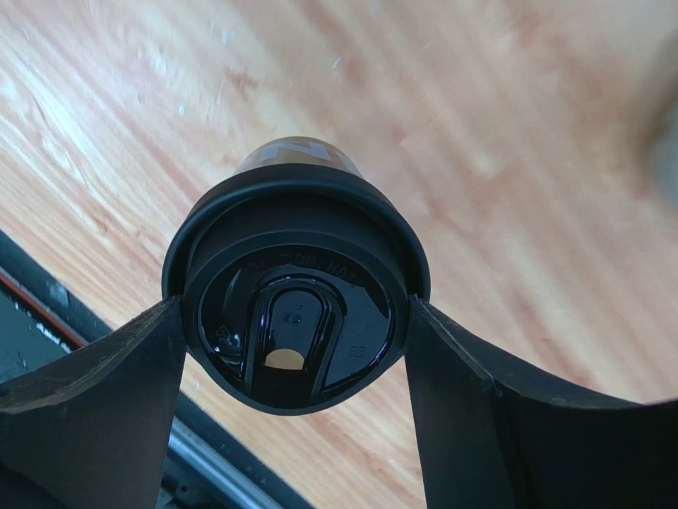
The camera is separated from the surface at x=402, y=273 by 0.150 meters.
The depth at the surface at x=669, y=292 is 0.385 meters.
Looking through the camera, the coffee cup seen at x=298, y=270 is about 0.135 meters away.
Measured point to point, the surface at x=386, y=360 and the coffee cup seen at x=298, y=270 are 0.043 meters apart.
The camera is separated from the surface at x=74, y=48 by 0.277 meters.
Of the surface at x=386, y=360 and the surface at x=568, y=236, the camera is closer to the surface at x=386, y=360.
